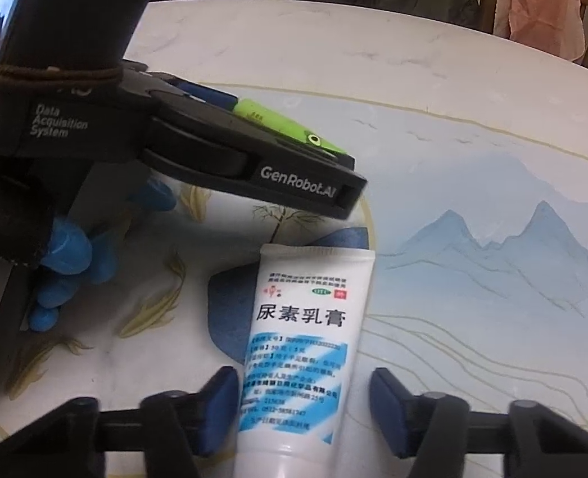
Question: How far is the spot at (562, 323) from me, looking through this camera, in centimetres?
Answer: The spot at (562, 323) sits about 17.6 cm away.

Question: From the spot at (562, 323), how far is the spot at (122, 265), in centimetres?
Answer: Best guess: 22.7 cm.

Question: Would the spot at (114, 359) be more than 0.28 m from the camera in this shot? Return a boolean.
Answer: False

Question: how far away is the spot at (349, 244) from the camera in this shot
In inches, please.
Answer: I'd estimate 8.2 in.

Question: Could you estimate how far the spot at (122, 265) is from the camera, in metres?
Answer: That's 0.203 m.

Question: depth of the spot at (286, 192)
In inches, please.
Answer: Estimated at 5.6 in.

